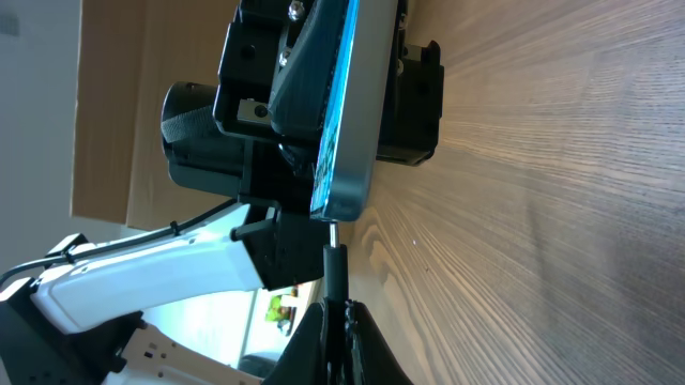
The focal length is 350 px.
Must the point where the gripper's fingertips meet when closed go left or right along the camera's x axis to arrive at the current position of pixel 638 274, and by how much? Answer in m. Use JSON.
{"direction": "right", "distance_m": 0.180}

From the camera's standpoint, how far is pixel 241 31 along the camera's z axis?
154 mm

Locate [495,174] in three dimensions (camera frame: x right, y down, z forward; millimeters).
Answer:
(166, -18, 368)

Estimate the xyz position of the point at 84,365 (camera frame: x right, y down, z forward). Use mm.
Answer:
(-225, 154, 304)

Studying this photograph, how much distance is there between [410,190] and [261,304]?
6.766 feet

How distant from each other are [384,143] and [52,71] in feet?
9.153

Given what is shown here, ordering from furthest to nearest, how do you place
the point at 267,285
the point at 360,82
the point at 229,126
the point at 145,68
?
the point at 145,68 > the point at 267,285 > the point at 229,126 > the point at 360,82

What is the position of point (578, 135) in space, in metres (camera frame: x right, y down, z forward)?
(0.190, -0.045, 0.272)

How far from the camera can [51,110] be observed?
217.1 centimetres

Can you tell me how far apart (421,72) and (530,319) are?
230 mm

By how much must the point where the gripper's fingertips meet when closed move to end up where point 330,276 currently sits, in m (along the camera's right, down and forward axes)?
(-0.002, -0.011, 0.003)

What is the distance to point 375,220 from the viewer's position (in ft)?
2.461

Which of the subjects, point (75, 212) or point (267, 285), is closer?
point (267, 285)

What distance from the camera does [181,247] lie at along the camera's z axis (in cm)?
26.5

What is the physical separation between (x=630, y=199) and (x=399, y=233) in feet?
1.295

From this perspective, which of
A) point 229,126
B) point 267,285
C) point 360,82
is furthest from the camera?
point 267,285

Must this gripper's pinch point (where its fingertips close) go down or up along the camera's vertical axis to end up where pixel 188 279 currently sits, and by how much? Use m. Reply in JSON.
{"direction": "down", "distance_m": 0.035}

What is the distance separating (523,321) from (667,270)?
0.379 ft

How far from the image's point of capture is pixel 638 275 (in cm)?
20.6

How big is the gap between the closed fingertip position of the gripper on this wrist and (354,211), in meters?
0.045

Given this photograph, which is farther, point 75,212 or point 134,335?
point 75,212

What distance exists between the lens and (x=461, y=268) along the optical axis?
39.0 cm

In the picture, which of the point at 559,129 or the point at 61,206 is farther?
the point at 61,206

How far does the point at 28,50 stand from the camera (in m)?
2.120

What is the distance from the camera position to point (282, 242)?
0.820 ft

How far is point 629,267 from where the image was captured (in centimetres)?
21.2

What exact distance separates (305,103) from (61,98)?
2.741 meters
